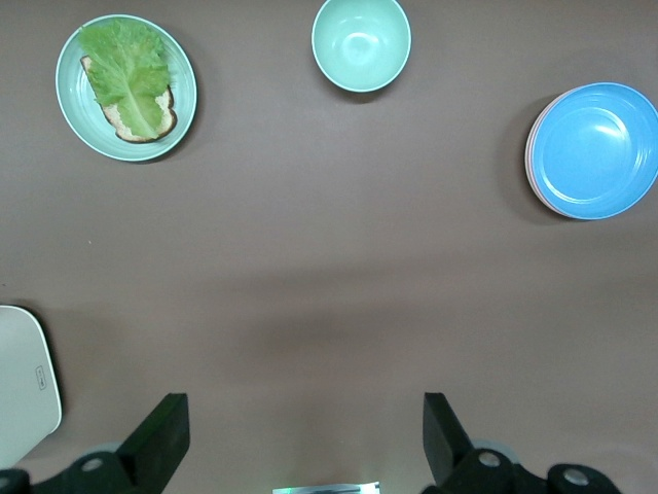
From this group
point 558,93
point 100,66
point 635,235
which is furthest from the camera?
point 635,235

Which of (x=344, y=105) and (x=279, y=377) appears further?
(x=279, y=377)

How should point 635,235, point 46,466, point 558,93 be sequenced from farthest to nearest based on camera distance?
point 46,466 > point 635,235 > point 558,93

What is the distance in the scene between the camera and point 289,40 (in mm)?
576

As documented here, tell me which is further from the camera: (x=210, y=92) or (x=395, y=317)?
(x=395, y=317)

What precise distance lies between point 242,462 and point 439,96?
2.280 feet

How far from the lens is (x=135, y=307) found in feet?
2.122

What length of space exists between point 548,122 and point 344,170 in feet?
1.016

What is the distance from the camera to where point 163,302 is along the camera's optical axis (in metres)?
0.646

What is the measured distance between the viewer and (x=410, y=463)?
0.708 m

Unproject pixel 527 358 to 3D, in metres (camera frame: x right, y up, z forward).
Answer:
(0.334, -0.183, 0.675)

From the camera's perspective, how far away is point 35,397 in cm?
61.9

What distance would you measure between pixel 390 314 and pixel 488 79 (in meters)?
0.391

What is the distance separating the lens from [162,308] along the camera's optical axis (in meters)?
0.648

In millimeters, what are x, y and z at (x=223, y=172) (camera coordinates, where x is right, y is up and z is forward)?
(-166, 121, 610)

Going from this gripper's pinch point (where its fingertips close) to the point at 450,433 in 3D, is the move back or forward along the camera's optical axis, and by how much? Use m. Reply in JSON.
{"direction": "back", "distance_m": 0.046}

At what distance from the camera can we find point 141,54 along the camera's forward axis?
0.549 m

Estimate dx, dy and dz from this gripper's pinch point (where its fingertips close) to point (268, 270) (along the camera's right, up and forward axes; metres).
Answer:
(-0.091, 0.032, 0.474)

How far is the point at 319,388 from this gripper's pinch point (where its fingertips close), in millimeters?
542

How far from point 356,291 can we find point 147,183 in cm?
36.7

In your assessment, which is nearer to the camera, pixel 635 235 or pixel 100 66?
pixel 100 66

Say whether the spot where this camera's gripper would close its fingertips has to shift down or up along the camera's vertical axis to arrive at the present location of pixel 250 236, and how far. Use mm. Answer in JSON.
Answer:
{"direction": "up", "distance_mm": 86}

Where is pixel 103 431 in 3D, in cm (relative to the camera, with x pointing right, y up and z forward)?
(-39.9, -31.4, 68.8)

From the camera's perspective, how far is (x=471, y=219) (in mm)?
630

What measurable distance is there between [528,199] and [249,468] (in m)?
0.661

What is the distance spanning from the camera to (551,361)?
0.677 metres

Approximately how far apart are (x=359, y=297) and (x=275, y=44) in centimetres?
40.4
